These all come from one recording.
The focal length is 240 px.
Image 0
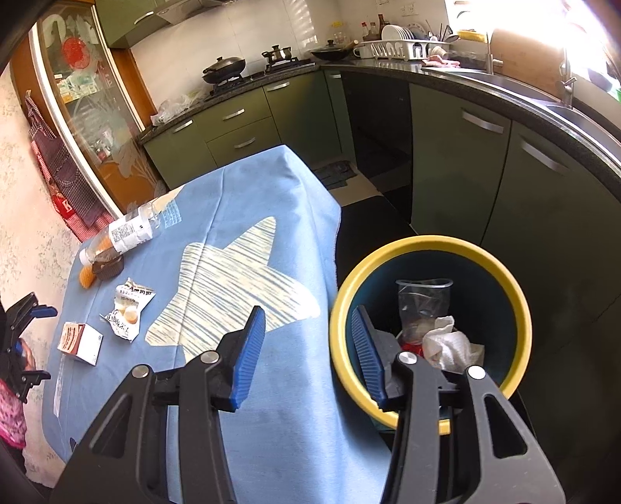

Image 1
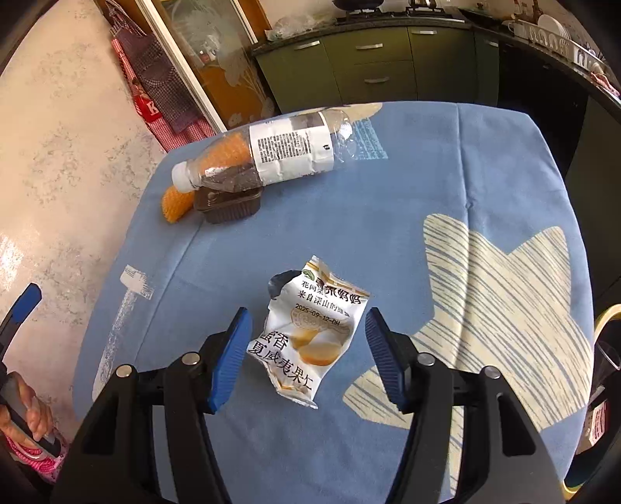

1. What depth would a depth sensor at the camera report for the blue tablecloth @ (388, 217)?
About 184 mm.
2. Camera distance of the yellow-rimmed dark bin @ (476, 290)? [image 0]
About 258 mm.
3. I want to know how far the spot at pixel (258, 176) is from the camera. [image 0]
About 374 mm.
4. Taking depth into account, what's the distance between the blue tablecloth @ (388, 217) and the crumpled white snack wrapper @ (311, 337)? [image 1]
About 114 mm.
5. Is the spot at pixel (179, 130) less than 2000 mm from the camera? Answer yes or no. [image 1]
Yes.
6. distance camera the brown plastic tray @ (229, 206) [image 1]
About 212 mm.
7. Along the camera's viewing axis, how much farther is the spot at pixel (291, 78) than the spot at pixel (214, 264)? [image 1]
About 924 mm.
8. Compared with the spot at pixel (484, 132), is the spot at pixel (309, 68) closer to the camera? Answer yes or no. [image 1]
No.
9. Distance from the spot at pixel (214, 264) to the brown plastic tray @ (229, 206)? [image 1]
About 58 mm.
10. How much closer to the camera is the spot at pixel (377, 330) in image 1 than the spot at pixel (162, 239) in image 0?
254 mm.
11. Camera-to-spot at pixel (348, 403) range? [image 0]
About 199 mm.
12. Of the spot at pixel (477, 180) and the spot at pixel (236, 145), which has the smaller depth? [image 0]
The spot at pixel (477, 180).
